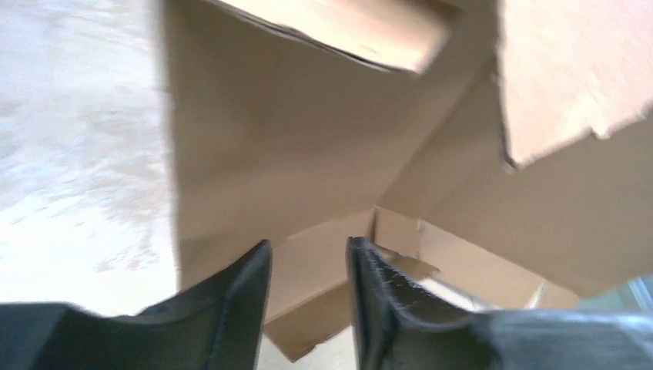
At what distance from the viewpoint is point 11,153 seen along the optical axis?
25.9 centimetres

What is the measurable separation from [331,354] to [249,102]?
0.25 m

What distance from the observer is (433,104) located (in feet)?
0.85

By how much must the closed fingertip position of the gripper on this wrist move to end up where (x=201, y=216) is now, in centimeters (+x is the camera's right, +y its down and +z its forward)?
(-5.9, -0.9, 2.2)

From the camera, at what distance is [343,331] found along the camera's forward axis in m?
0.31

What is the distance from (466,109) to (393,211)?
0.16 meters

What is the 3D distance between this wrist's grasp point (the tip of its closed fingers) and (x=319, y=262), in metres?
0.20

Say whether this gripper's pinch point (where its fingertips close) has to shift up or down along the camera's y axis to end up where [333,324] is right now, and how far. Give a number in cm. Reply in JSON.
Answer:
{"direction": "down", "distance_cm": 10.3}

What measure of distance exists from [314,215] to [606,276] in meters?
0.34

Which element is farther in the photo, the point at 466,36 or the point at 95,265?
the point at 95,265

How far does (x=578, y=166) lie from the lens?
0.938 feet

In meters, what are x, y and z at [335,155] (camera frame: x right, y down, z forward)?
(0.003, -0.024, 0.241)

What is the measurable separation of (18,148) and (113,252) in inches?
4.52

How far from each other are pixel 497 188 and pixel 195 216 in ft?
0.94

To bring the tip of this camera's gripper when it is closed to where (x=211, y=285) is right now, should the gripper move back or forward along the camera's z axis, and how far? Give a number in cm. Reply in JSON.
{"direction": "back", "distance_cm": 4.9}

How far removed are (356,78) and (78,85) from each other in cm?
29.2

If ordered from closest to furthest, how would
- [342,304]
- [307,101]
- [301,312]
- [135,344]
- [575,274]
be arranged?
[135,344]
[307,101]
[301,312]
[342,304]
[575,274]

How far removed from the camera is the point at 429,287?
9.2 centimetres

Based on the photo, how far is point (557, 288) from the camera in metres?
0.41

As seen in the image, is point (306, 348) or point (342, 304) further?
point (342, 304)

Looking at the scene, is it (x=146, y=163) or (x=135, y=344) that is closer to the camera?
(x=135, y=344)

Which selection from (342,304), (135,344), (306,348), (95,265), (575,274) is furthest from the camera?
(575,274)

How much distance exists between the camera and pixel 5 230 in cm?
23.3

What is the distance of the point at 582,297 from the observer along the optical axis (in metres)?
0.41

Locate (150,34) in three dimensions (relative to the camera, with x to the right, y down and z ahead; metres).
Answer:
(-0.216, -0.183, 0.390)

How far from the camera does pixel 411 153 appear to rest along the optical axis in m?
0.32

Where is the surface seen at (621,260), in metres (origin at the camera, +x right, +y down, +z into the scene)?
(0.305, 0.076, 0.344)
